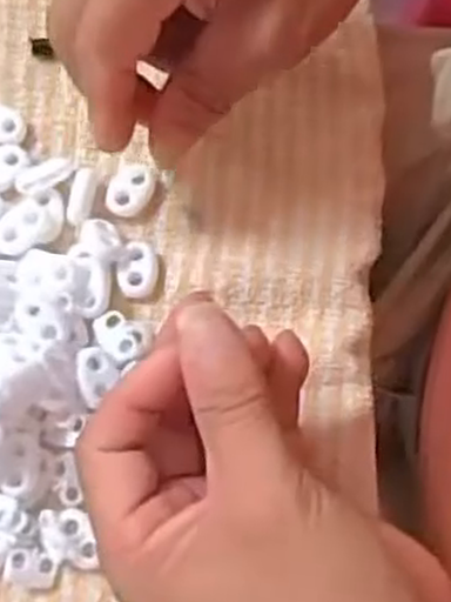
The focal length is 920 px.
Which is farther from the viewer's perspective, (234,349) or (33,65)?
(33,65)

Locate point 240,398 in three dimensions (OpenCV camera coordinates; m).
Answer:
(0.004, 0.027, 0.257)

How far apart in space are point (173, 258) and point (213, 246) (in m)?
0.016

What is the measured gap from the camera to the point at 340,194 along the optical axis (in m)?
0.367

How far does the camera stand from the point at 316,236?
0.356 metres

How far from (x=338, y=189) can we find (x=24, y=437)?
156 mm

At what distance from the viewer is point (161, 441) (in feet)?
0.968

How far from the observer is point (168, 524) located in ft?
0.856

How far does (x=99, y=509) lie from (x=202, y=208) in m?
0.136

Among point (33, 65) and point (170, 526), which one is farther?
point (33, 65)

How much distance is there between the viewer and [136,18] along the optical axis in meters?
0.280

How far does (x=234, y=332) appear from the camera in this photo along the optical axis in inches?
10.48

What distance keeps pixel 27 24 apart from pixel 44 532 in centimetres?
20.5

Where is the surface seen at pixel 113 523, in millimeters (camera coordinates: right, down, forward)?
(-33, 65, 265)

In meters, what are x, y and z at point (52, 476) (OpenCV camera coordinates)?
(-0.061, 0.062, 0.324)

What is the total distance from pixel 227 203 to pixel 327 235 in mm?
41

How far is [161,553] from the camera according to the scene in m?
0.258

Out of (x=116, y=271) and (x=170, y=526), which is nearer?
(x=170, y=526)

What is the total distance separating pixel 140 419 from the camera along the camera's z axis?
275 mm

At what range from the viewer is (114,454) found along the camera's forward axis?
0.273 meters

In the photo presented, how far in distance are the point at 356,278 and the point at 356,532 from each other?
126mm
